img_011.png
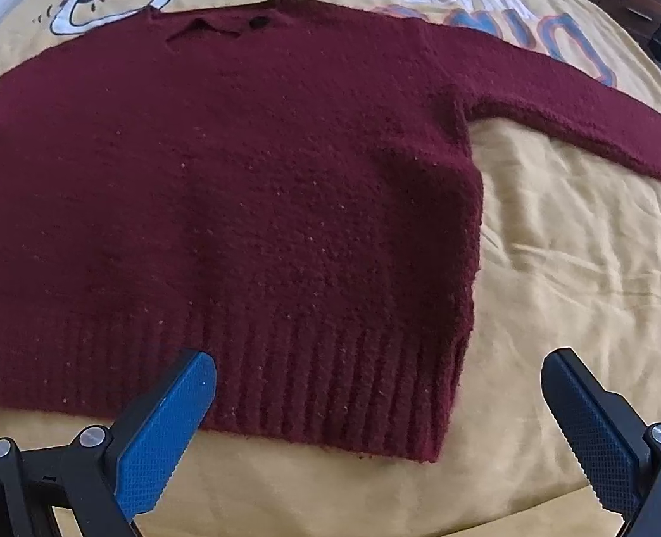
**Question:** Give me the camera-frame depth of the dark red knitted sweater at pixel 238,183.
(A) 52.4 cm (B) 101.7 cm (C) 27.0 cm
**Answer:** C

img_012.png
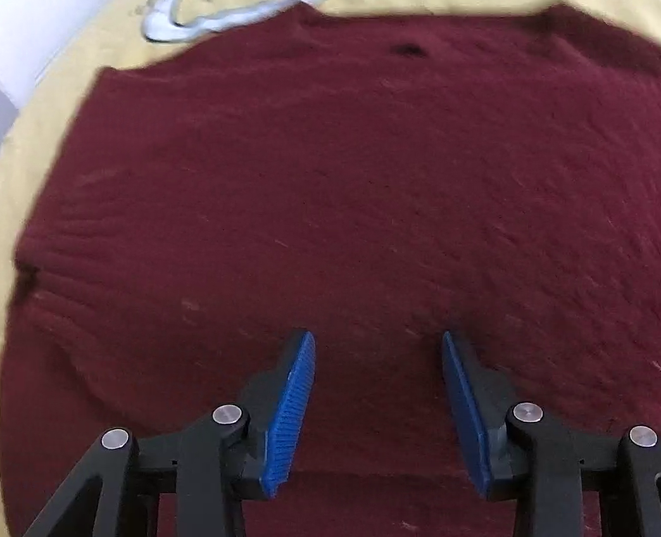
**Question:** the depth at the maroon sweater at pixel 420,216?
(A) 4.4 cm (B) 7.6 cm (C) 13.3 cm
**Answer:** C

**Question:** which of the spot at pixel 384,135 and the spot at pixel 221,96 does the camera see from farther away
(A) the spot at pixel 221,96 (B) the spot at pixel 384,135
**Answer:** A

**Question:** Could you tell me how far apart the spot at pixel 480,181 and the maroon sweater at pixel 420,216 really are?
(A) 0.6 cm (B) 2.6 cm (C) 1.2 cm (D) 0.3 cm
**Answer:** B

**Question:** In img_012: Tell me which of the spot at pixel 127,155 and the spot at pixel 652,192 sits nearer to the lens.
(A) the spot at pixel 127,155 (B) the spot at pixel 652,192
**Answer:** B

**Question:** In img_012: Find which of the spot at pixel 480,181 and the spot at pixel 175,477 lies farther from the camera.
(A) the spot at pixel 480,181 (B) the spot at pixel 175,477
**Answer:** A

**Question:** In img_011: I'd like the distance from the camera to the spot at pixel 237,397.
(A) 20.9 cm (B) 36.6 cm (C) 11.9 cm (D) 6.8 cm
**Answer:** A

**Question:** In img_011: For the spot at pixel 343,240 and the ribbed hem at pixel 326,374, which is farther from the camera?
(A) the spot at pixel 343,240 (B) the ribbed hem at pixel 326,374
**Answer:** A

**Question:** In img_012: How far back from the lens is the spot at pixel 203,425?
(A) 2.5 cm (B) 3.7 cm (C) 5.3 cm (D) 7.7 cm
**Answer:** D

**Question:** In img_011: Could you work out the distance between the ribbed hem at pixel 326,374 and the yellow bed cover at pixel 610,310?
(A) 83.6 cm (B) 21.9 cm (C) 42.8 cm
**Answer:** B

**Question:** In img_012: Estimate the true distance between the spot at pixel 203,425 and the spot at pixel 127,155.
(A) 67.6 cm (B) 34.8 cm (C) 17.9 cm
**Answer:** C

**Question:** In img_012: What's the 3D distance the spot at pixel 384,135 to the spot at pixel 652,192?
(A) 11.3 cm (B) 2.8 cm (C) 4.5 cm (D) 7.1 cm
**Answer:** A

